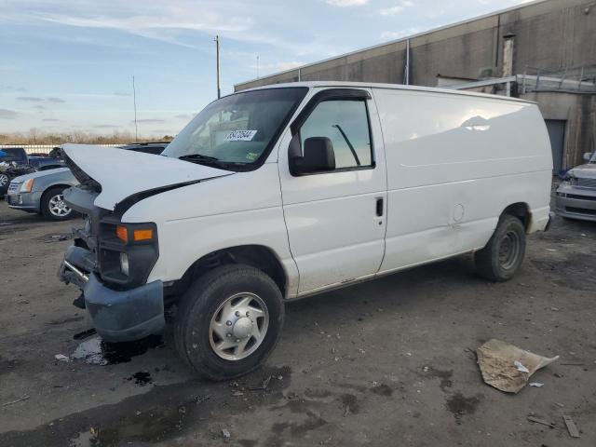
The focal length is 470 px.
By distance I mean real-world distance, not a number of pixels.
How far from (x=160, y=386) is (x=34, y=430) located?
818 mm

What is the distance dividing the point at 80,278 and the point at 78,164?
0.89m

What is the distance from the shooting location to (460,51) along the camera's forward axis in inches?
1275

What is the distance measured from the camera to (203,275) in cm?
340

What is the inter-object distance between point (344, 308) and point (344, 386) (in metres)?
1.53

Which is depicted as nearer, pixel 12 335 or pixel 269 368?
pixel 269 368

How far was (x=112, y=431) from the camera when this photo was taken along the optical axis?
2.89m

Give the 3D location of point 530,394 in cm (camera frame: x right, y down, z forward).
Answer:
(163, 120, 327)

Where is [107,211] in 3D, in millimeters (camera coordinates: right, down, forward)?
(-1309, -80, 3195)

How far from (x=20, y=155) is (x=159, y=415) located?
1595 cm

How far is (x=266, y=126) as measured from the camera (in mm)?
3701

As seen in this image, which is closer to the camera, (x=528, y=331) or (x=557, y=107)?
(x=528, y=331)

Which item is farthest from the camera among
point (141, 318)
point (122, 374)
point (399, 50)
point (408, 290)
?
point (399, 50)

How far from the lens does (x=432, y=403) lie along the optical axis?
315 centimetres

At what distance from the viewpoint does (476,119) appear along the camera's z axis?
5000 mm

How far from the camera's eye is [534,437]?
9.17 ft

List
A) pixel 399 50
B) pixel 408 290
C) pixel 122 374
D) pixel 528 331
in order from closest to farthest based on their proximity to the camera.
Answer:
pixel 122 374 → pixel 528 331 → pixel 408 290 → pixel 399 50

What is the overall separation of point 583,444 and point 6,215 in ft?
43.8

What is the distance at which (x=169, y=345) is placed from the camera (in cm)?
407

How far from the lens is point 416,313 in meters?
4.75

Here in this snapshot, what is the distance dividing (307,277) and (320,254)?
0.22m

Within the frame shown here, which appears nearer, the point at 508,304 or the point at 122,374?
the point at 122,374

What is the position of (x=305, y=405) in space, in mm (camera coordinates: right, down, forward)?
(53, 1230, 3143)
